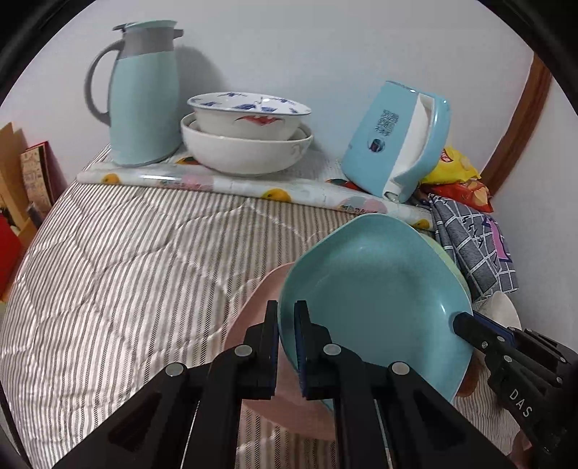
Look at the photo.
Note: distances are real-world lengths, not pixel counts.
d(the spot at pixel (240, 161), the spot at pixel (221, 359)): 0.226 m
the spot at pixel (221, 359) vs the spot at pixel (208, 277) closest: the spot at pixel (221, 359)
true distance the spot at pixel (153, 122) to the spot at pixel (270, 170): 0.196 m
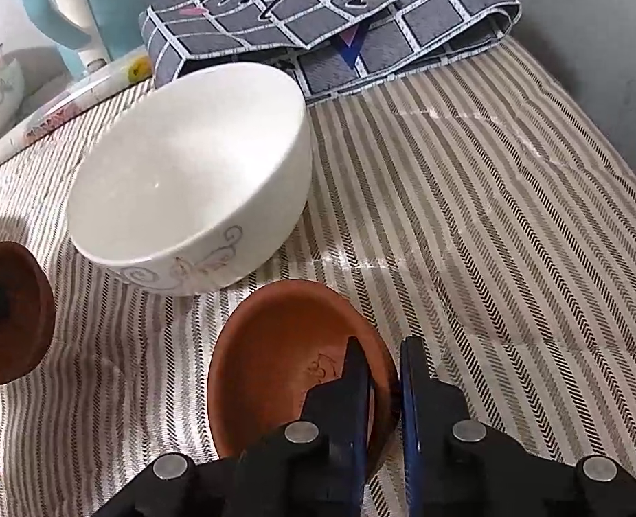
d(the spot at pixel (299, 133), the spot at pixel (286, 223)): 0.036 m
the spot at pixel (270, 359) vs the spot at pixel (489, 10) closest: the spot at pixel (270, 359)
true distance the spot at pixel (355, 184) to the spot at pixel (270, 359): 0.113 m
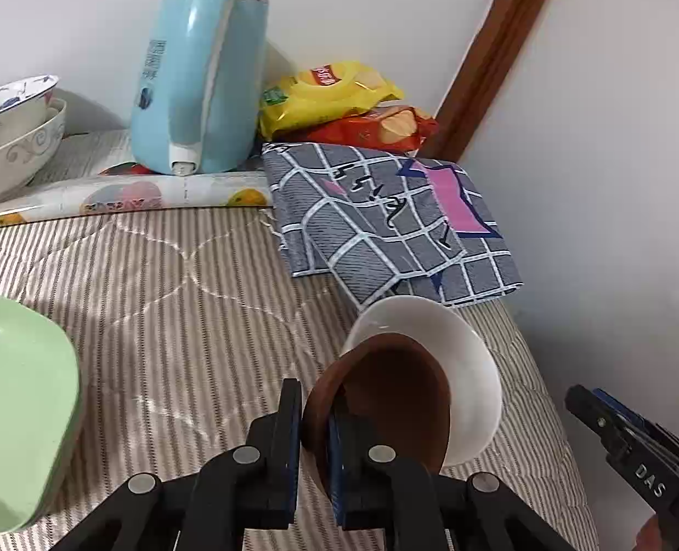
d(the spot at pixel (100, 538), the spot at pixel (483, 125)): 0.651 m
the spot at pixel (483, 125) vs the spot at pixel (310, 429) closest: the spot at pixel (310, 429)
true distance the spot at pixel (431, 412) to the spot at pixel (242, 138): 0.315 m
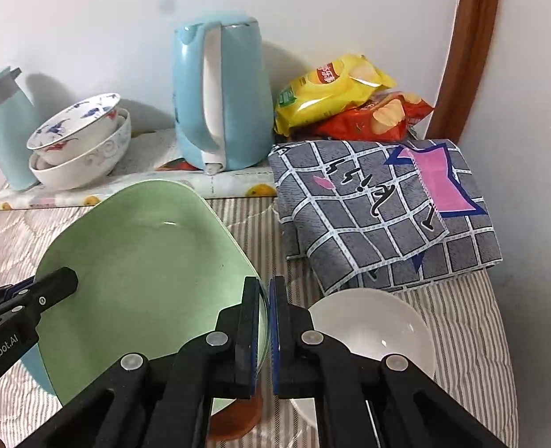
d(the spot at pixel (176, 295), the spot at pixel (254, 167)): 0.255 m
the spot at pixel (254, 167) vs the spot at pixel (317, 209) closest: the spot at pixel (317, 209)
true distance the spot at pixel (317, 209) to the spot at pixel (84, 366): 0.230 m
